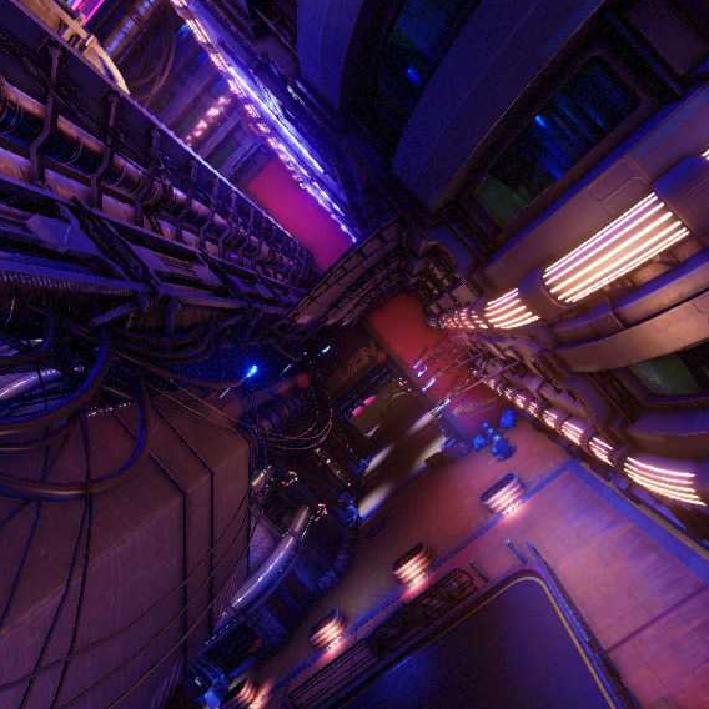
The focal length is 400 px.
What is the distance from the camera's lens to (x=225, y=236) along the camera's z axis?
1550 cm

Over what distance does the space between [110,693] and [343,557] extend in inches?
937

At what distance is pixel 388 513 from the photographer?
3106 cm

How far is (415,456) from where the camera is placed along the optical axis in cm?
3858

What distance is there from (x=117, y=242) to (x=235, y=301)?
384 cm

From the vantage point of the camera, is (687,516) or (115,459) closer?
(115,459)

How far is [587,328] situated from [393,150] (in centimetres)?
566

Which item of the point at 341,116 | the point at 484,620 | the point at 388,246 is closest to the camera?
the point at 341,116

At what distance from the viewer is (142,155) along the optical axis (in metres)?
11.0

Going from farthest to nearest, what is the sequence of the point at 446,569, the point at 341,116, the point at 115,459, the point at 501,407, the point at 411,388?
the point at 411,388
the point at 501,407
the point at 446,569
the point at 341,116
the point at 115,459

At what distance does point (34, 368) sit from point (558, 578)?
1650cm

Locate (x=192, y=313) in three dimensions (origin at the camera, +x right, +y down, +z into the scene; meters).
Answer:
(-4.28, -1.06, 10.52)

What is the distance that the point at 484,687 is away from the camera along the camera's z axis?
41.7ft

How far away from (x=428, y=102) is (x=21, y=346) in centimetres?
740

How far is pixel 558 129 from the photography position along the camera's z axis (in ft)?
22.0

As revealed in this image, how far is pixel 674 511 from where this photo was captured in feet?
30.5

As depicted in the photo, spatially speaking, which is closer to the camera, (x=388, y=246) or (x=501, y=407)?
(x=388, y=246)

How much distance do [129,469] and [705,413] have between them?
31.5 feet

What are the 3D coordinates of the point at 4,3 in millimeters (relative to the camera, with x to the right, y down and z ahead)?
(-5630, -5633, 6507)

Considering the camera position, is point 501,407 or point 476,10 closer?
point 476,10

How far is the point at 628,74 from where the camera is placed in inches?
235

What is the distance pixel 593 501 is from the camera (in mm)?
15948

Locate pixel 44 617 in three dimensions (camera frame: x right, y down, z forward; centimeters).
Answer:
(-452, 383, 562)
